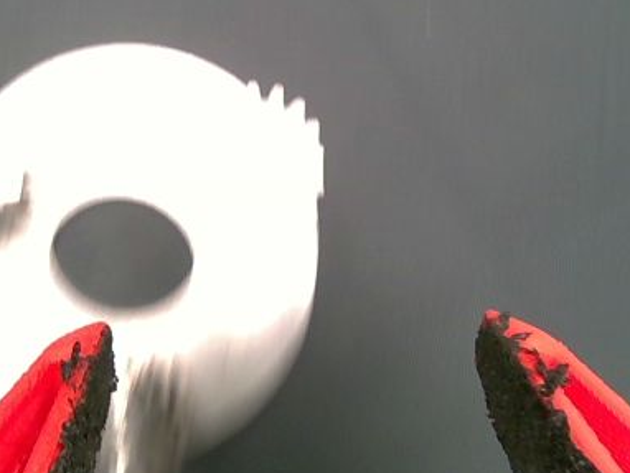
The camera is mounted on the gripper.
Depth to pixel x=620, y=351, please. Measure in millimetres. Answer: around 260 mm
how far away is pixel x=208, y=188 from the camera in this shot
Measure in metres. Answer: around 0.216 m
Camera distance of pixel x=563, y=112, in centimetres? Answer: around 26.1 cm
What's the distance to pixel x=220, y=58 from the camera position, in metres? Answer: around 0.221 m
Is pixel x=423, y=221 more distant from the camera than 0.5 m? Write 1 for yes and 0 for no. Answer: 0
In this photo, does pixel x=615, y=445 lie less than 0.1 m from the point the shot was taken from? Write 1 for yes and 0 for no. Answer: 1
